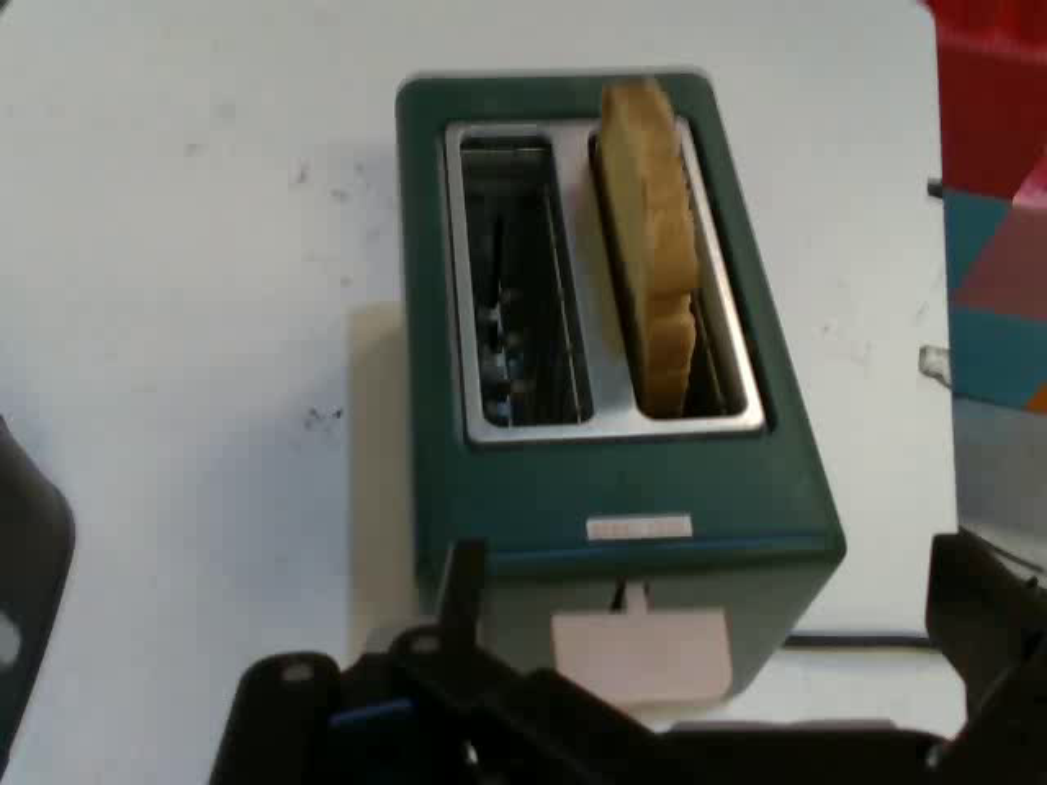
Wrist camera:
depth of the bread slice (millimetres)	287
